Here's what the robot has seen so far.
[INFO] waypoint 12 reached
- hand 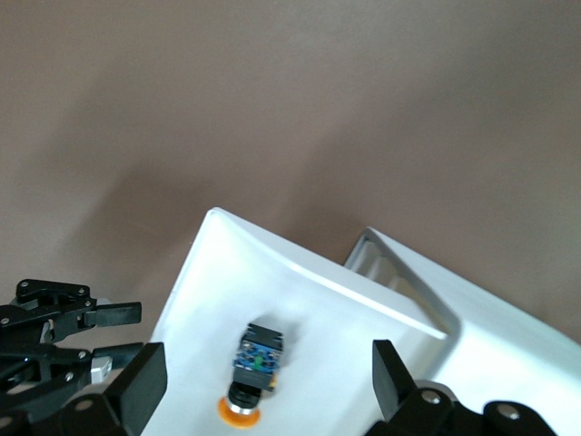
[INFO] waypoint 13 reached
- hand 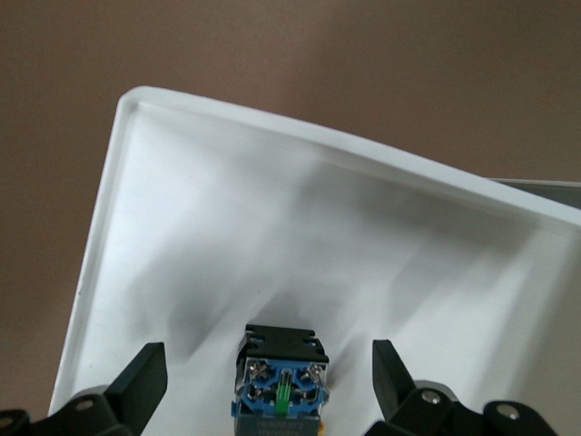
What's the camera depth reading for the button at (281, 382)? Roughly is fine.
137 mm
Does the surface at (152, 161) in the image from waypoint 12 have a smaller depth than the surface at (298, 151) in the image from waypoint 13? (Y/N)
N
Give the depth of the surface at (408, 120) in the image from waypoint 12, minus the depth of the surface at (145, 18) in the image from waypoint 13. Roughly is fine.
159 mm
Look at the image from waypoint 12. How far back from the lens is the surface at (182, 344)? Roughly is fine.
304 mm
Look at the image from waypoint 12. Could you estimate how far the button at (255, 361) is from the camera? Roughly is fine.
282 mm
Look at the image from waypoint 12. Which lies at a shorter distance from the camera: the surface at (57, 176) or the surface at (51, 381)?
the surface at (51, 381)
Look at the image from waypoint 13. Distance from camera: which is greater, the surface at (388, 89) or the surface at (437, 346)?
the surface at (388, 89)
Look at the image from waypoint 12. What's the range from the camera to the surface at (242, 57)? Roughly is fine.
450 mm
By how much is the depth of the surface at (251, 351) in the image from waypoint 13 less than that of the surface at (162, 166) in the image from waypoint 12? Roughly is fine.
342 mm
